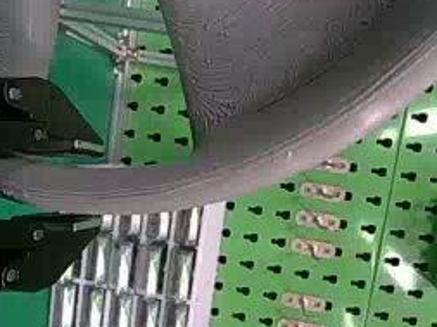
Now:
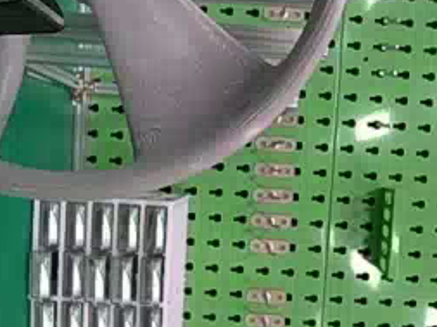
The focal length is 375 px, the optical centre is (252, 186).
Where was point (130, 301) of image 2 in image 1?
[155, 295]
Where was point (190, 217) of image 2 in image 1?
[229, 206]
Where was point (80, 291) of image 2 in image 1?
[103, 277]
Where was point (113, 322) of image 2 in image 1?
[135, 314]
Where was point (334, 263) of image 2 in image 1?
[383, 275]
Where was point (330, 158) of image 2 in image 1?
[393, 156]
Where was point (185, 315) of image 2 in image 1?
[213, 311]
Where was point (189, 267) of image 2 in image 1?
[222, 260]
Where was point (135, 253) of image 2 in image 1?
[165, 242]
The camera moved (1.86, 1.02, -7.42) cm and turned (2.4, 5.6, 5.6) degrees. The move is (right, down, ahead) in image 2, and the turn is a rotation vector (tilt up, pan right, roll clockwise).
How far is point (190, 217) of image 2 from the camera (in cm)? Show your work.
Same point in image 1: (229, 206)
Lens distortion: small
Without the rotation = (229, 206) rotated by (-2.4, -5.6, -5.6) degrees = (195, 226)
Disparity in y = 226 - 217 = 9 px, too small to triangulate
Depth ~ 74.7 cm
